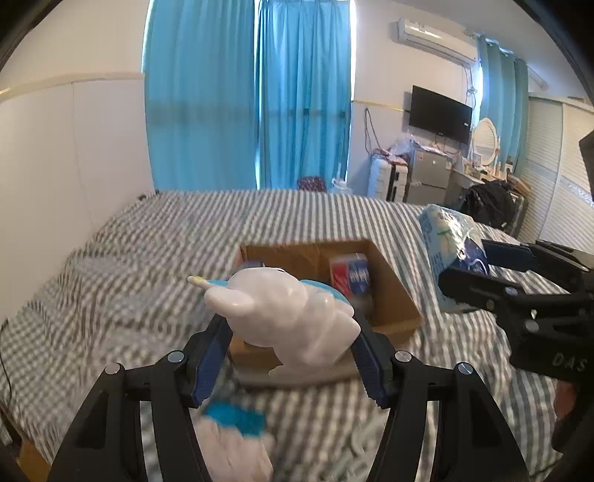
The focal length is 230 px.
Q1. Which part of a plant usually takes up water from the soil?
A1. The roots usually take up water from the soil.

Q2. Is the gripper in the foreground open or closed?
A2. The gripper is closed around an object, with its fingers still apart.

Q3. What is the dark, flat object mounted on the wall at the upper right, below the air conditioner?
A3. A television screen

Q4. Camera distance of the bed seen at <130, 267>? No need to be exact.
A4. 15 inches, roughly.

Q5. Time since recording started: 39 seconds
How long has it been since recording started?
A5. It has been 39 seconds since recording started.

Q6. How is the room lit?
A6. Daylight coming through the curtains

